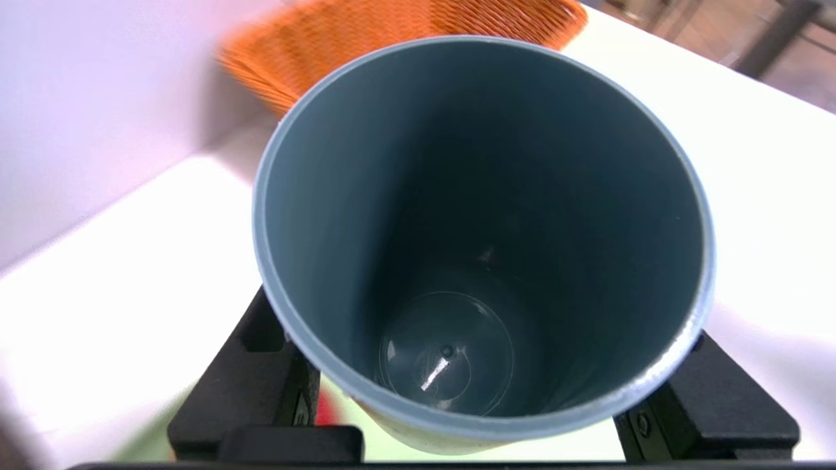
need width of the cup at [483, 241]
approx. 81 mm
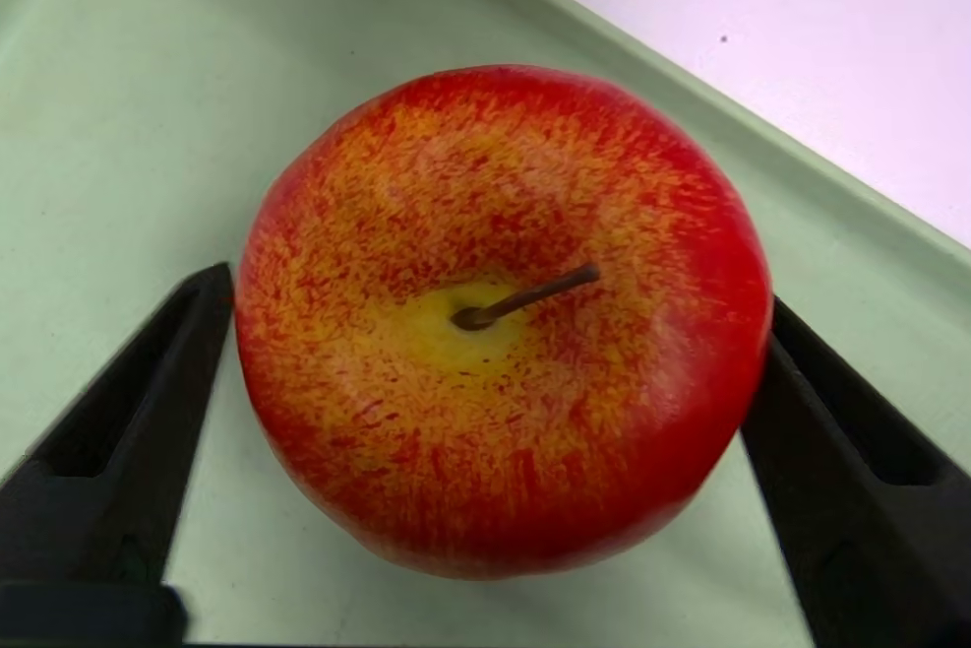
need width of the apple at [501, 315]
approx. 69 mm
